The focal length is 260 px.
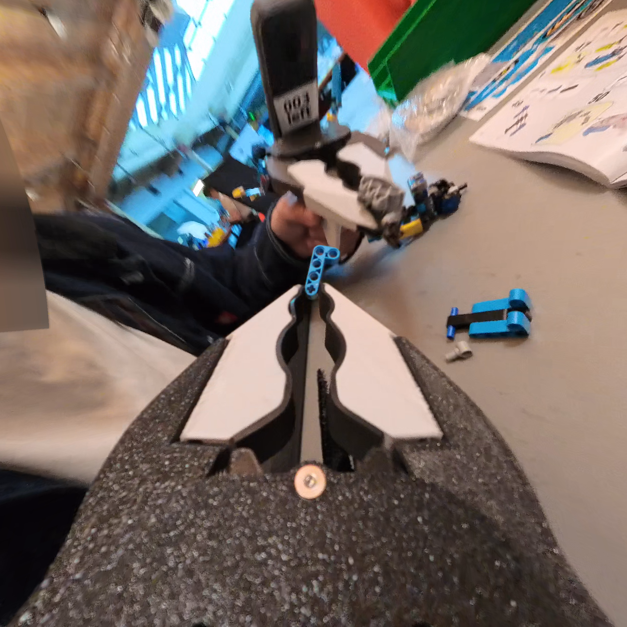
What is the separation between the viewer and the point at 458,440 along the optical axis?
6.2cm

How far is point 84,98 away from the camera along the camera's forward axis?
3.811 meters

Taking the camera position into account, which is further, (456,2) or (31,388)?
(456,2)

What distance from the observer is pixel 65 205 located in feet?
15.034

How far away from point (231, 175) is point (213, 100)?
478.2 centimetres

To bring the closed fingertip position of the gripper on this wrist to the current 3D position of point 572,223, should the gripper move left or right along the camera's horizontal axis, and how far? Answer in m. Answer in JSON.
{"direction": "right", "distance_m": 0.163}

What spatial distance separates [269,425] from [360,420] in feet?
0.076

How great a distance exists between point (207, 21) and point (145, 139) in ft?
6.975

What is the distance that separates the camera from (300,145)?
0.720ft

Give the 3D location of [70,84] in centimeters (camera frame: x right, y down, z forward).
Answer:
(-319.5, -301.5, 346.2)

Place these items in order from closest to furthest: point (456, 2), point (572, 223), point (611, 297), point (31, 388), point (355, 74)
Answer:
point (611, 297)
point (572, 223)
point (31, 388)
point (456, 2)
point (355, 74)

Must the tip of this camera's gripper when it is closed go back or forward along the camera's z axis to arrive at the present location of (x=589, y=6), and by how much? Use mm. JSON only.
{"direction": "forward", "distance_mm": 112}

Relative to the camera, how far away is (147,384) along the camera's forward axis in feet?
1.004

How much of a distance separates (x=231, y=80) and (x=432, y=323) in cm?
609.5

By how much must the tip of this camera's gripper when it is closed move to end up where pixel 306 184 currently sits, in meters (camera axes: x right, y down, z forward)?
(-0.004, -0.075, 0.032)

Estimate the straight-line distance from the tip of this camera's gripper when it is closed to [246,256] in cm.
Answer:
28.7

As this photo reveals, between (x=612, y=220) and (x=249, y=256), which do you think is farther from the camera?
(x=249, y=256)

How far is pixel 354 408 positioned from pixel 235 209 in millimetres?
3445

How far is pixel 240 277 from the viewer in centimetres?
42.8

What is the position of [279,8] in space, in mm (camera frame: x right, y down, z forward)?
(-22, -197, 170)

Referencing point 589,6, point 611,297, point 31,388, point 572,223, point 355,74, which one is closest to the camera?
point 611,297

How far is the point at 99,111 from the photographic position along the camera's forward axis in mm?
4011

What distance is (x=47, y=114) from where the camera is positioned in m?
3.487

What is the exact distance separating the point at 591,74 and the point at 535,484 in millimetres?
307

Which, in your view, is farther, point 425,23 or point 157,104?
point 157,104

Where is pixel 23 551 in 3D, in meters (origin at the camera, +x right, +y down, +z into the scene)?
(-0.206, 0.169, 0.187)

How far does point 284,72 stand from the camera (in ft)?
0.660
